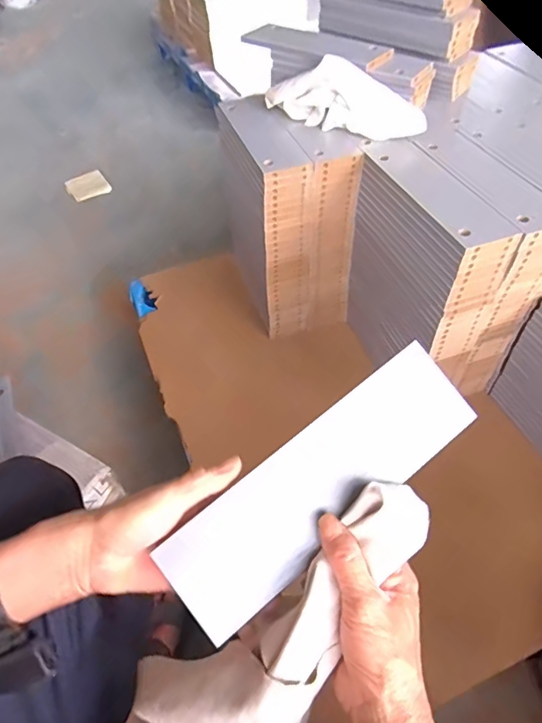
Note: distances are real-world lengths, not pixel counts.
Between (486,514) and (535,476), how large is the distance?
0.09 m

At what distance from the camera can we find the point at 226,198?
3.916 ft

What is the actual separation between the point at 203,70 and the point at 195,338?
4.382 ft

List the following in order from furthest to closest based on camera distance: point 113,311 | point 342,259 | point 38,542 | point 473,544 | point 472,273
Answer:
point 113,311 → point 342,259 → point 473,544 → point 472,273 → point 38,542

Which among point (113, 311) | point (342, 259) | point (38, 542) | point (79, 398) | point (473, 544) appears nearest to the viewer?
point (38, 542)

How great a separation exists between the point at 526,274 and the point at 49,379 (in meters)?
1.05

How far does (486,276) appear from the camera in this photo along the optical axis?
0.63 metres

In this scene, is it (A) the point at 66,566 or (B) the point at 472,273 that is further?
(B) the point at 472,273

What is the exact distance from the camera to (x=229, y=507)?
1.200 ft

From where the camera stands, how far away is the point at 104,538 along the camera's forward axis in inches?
13.59

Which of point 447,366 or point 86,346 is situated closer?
point 447,366

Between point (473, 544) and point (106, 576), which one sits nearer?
point (106, 576)

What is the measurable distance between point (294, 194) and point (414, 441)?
1.627ft

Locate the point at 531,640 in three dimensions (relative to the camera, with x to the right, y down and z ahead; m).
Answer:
(0.348, 0.373, 0.644)

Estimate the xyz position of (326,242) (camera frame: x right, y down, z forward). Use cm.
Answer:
(9.8, -20.9, 84.8)

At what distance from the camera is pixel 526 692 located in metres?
0.72

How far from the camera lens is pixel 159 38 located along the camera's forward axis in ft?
7.21

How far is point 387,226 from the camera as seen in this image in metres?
0.83

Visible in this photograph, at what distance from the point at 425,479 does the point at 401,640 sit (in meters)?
0.46

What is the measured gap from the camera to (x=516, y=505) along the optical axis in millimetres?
700

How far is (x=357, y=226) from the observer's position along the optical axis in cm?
85.1

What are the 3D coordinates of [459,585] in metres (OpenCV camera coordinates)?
(0.273, 0.325, 0.701)

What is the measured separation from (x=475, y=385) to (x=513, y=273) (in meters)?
0.27
